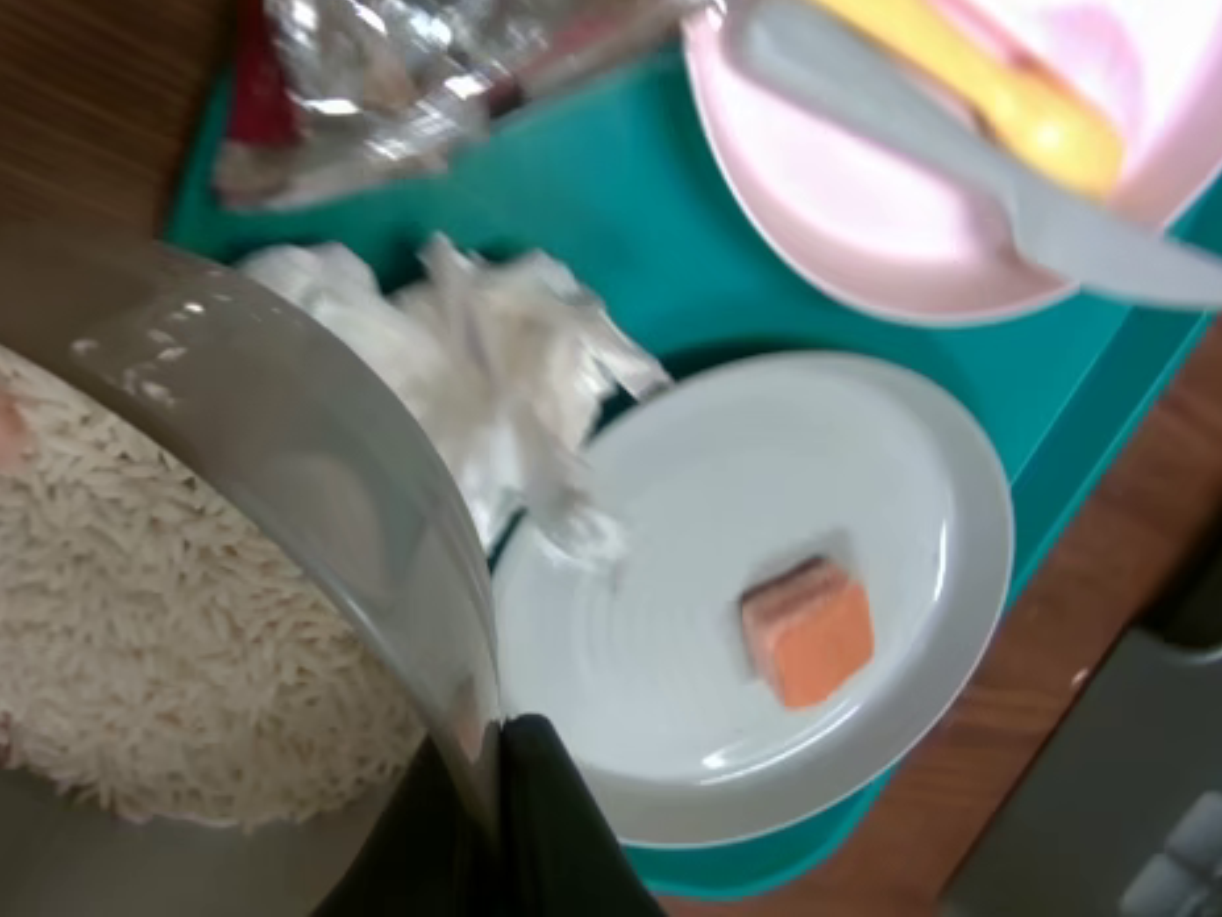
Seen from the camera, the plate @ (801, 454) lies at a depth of 10.8 in.
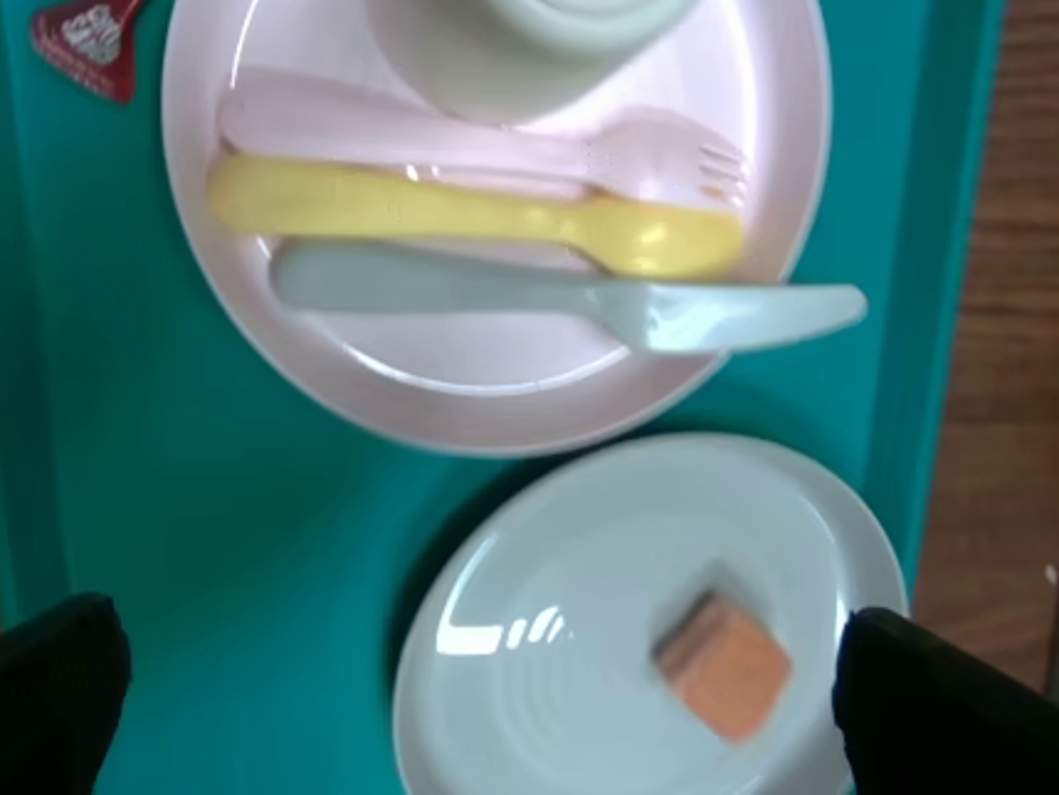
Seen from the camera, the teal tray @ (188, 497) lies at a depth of 9.7 in.
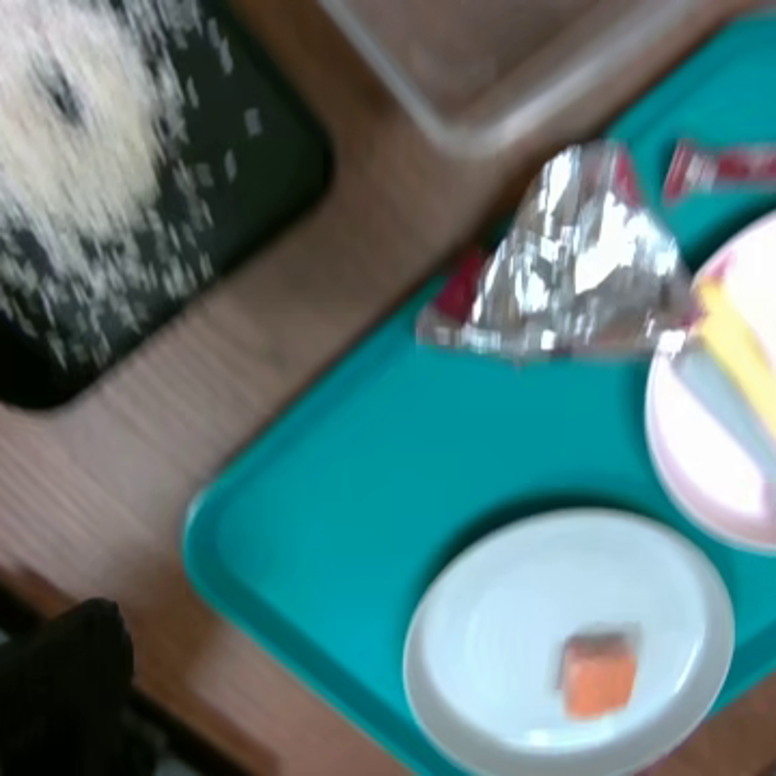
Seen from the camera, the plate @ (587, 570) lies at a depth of 15.4 in.
